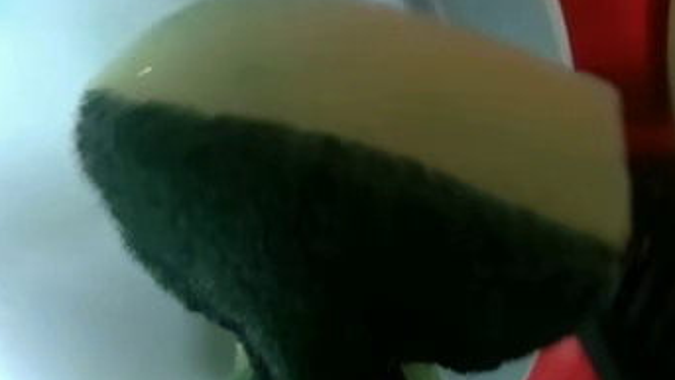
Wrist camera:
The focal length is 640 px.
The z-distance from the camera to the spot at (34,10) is 8.9 centimeters.
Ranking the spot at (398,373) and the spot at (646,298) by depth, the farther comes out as the spot at (646,298).
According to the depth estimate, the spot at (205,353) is 12.4 centimeters from the camera.
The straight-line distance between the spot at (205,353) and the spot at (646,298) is 8.1 centimeters.
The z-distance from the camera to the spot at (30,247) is 10.1 centimeters.
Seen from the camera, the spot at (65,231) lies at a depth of 10.2 centimeters.
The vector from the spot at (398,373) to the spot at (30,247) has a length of 6.1 centimeters.
